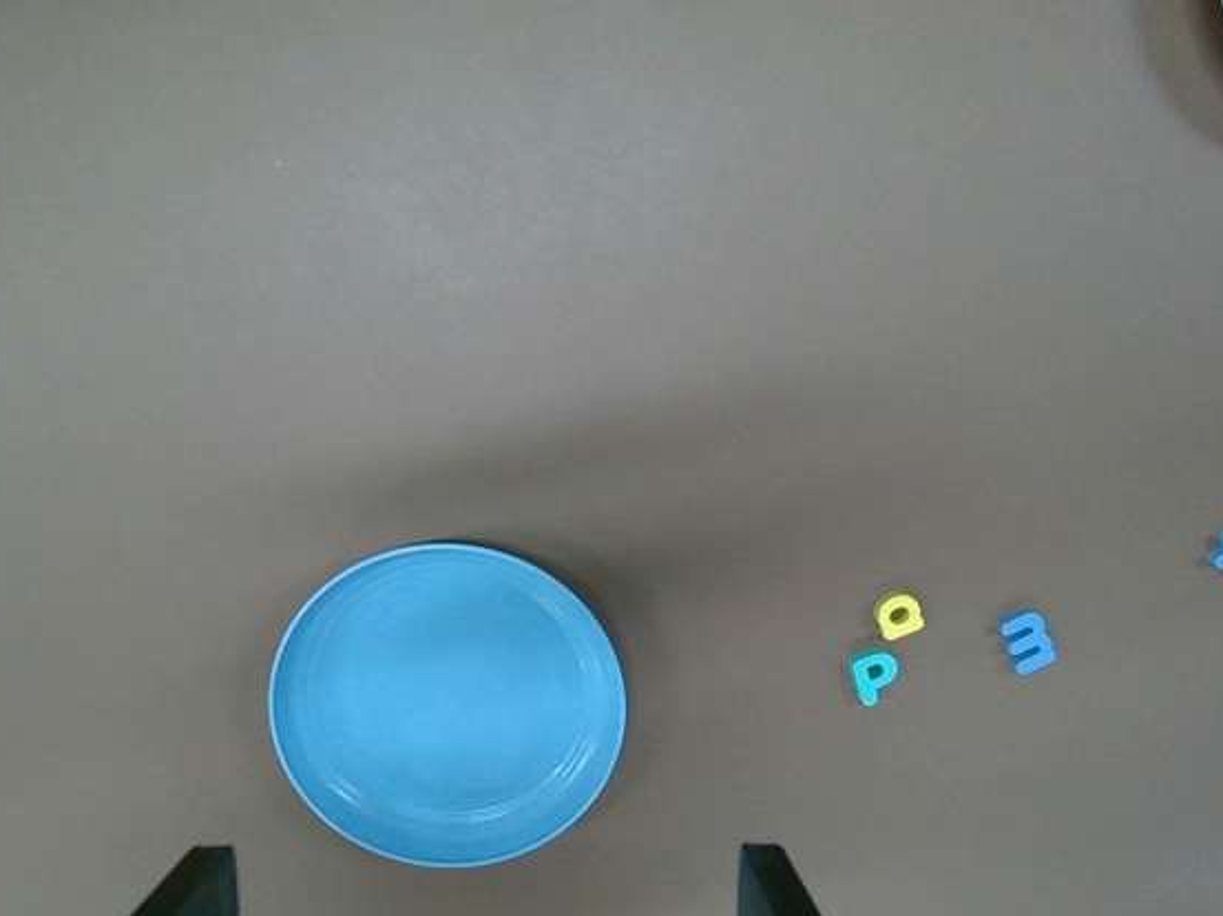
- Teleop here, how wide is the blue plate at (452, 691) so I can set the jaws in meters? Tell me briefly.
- About 0.196 m.
